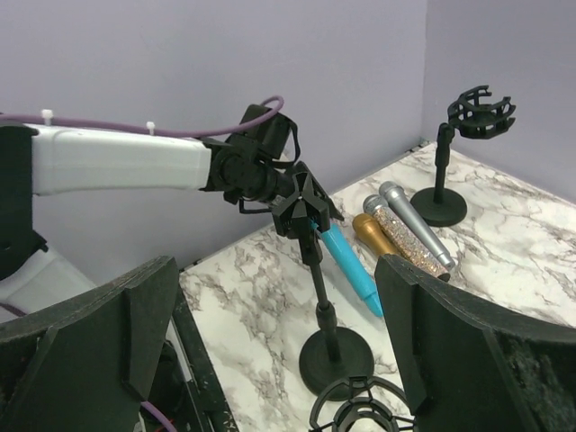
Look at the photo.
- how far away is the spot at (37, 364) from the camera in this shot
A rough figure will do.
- 7 centimeters
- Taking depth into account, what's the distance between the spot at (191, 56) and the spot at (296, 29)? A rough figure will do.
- 20 centimeters
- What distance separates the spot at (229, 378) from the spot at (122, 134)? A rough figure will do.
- 39 centimeters
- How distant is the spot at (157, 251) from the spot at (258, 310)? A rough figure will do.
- 26 centimeters
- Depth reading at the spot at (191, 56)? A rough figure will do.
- 57 centimeters
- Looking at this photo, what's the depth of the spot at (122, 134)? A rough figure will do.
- 33 centimeters
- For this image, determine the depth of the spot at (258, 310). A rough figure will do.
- 62 centimeters
